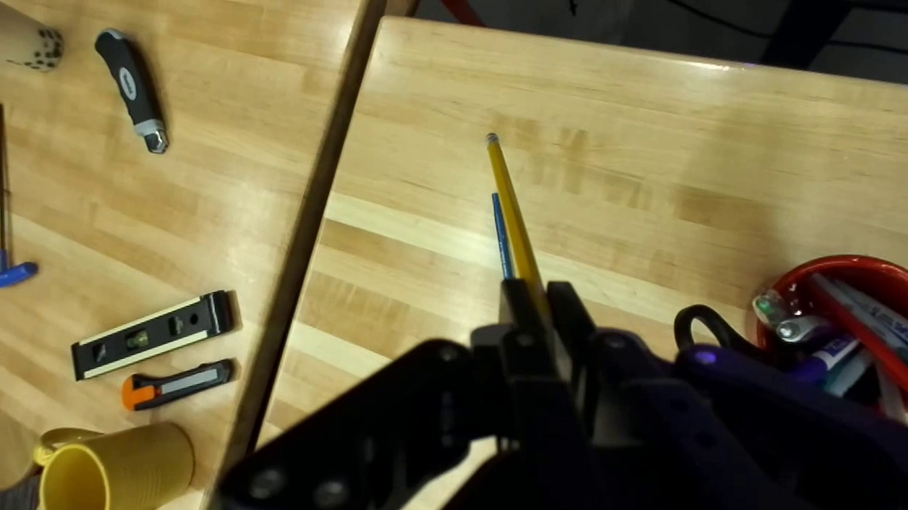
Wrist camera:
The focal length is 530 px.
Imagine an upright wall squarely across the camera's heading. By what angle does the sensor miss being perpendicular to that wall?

19 degrees

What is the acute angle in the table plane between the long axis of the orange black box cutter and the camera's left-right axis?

10 degrees

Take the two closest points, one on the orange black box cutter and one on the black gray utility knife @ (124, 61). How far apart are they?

23.5cm

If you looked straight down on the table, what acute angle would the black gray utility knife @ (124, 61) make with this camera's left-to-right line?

62 degrees

